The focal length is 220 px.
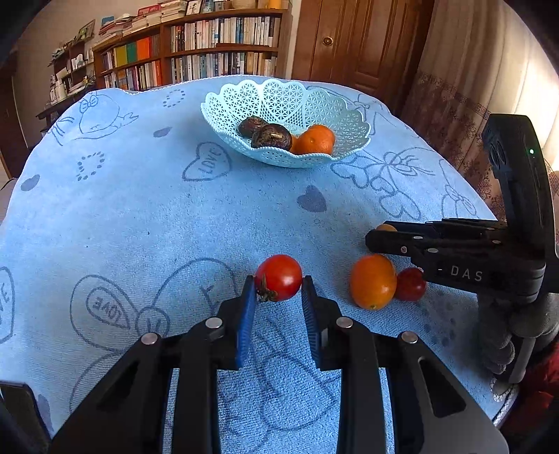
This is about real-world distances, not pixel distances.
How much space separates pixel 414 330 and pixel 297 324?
0.095 metres

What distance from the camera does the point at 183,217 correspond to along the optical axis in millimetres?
180

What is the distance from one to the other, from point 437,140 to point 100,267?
53.68 inches

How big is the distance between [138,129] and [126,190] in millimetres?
175

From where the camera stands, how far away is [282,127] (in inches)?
7.91

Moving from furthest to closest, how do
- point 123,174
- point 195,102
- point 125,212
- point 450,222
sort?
point 195,102 → point 123,174 → point 125,212 → point 450,222

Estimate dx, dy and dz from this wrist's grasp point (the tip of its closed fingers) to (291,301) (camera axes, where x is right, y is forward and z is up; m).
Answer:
(0.010, 0.015, -0.016)

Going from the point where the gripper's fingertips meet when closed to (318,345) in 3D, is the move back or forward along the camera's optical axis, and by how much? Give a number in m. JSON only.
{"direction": "back", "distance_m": 0.060}

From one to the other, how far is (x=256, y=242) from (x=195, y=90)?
41.4 cm

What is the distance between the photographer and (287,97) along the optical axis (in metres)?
0.308

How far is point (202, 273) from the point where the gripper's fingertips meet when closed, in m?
0.058

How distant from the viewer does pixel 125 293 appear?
127mm

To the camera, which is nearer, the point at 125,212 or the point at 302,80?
the point at 125,212

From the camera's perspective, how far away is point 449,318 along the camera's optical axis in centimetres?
13.4

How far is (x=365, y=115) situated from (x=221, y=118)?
31.4 centimetres

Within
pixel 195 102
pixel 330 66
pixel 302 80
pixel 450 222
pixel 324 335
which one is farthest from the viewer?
pixel 302 80

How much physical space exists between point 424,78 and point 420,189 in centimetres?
113.2

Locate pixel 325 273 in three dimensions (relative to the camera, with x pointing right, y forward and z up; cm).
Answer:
(3.7, 16.2, -3.5)

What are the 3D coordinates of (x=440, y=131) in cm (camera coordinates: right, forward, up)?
(88.2, 81.9, 53.1)

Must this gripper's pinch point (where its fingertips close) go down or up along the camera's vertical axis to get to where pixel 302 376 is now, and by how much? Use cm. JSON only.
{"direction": "down", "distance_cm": 5.5}

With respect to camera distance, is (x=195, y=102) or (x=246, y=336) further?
(x=195, y=102)

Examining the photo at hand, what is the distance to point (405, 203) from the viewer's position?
23.1 cm

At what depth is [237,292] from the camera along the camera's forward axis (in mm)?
145

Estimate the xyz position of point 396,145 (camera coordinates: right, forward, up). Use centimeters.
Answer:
(22.5, 33.8, 15.8)

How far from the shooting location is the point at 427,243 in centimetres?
11.5

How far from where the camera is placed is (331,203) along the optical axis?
21.4 centimetres

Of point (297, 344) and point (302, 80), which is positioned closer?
point (297, 344)
